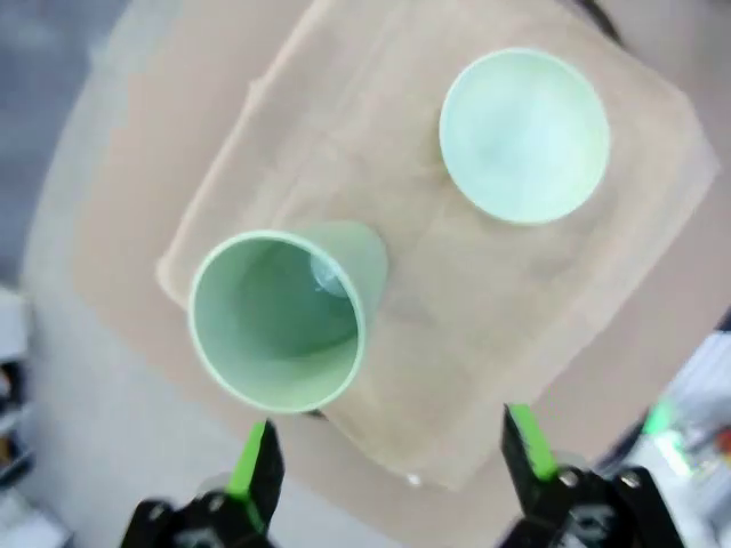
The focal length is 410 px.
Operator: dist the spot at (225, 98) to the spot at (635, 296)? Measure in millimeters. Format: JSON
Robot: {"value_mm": 396}
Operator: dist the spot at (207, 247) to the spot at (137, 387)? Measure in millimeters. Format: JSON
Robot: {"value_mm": 1610}
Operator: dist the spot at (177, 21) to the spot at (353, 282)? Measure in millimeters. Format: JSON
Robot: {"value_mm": 336}
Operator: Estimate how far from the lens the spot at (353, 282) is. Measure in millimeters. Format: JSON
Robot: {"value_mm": 174}
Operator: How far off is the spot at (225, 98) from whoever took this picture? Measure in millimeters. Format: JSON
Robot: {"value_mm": 326}
